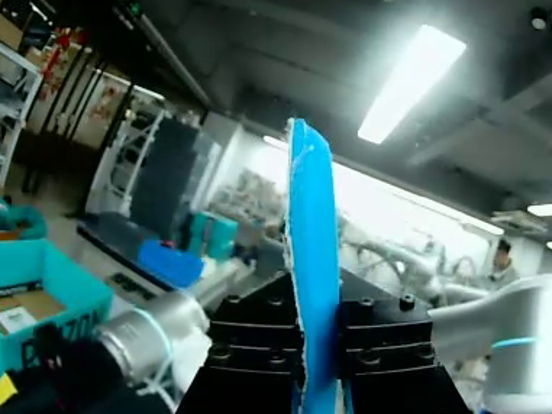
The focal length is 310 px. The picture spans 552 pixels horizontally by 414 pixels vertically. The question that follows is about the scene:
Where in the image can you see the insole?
[312,298]

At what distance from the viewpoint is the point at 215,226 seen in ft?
7.313

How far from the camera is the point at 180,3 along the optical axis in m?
2.632

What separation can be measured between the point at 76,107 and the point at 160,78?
1442mm

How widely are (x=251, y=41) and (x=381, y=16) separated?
1.745 meters

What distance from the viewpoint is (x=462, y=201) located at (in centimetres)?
402.5

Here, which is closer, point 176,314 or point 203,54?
point 176,314

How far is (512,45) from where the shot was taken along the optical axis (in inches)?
58.02

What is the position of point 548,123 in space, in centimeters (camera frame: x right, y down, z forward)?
(242.6, -66.1, 186.2)

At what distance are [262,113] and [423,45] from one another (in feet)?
11.141

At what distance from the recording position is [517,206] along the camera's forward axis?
3668 millimetres

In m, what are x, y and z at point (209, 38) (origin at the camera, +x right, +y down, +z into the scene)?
(-0.923, -2.103, 3.431)

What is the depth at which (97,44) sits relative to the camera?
3197mm

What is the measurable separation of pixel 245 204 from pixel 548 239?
18.237 feet

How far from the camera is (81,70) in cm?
323.6

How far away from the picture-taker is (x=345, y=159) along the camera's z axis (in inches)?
174.47

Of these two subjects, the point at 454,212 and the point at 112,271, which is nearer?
the point at 112,271

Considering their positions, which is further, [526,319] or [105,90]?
[105,90]
